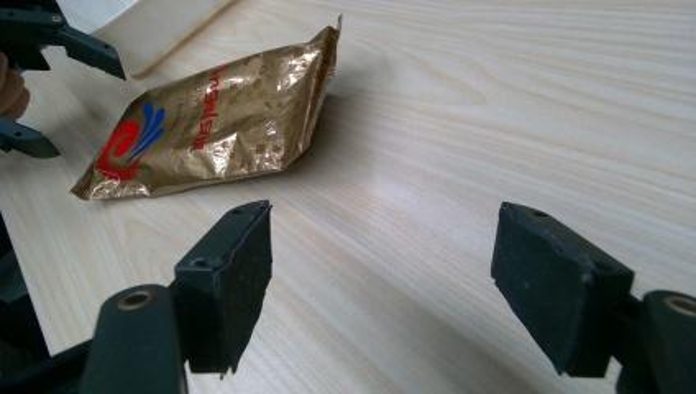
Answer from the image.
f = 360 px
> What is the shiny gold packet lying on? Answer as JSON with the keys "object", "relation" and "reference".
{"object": "gold packet", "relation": "on", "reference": "table"}
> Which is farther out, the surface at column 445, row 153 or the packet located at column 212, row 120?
the packet located at column 212, row 120
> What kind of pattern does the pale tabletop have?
Light wood grain
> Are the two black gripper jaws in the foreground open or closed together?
The foreground gripper jaws are open, with a gap between them.
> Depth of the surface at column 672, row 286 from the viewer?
11.6 cm
